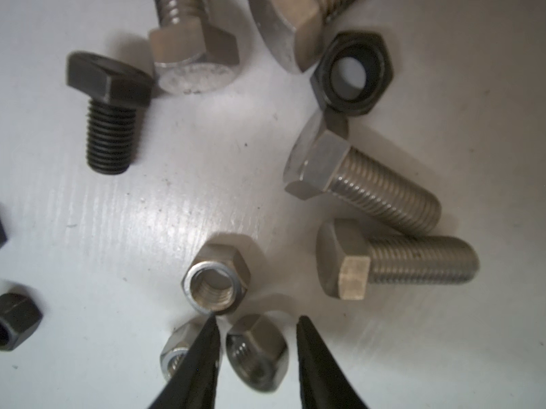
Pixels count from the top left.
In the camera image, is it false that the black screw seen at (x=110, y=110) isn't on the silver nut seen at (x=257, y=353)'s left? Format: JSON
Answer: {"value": "yes"}
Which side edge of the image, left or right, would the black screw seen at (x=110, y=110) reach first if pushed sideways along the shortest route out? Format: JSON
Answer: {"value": "left"}
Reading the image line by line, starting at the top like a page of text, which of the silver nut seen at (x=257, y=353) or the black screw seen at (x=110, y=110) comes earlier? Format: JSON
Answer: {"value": "the black screw"}
